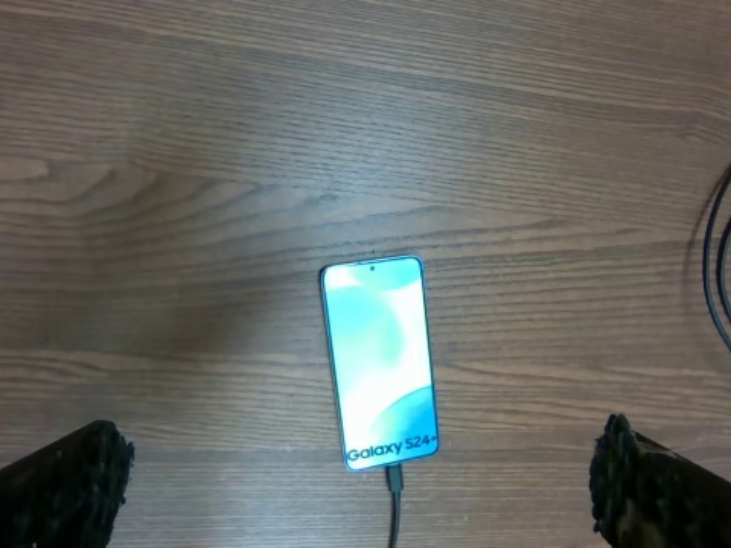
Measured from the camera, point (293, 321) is 360 mm away.
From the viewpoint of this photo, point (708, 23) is 406 mm away.
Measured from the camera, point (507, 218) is 386 mm away.
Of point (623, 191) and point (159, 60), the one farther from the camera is point (623, 191).
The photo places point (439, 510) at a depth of 405 mm.
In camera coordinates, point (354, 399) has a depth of 369 mm.
